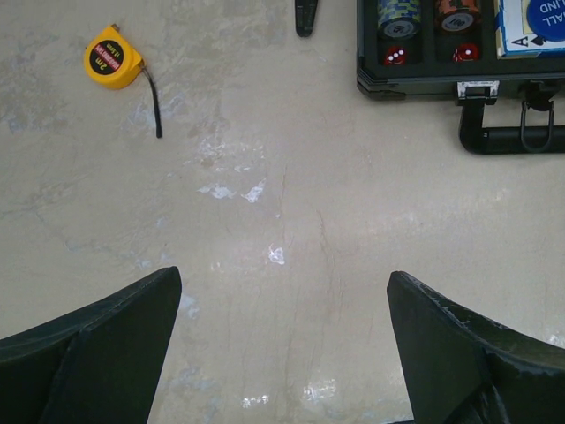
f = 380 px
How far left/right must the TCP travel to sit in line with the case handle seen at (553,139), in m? Looks like 0.243 m to the right.
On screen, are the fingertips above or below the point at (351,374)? The fingertips appear above the point at (351,374) in the 2D image.
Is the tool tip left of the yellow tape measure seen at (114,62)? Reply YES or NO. NO.
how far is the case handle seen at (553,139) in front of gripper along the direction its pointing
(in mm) About 208 mm.
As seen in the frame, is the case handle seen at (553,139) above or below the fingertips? In the frame, the case handle seen at (553,139) is above the fingertips.
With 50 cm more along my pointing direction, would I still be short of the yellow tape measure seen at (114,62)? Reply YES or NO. NO.
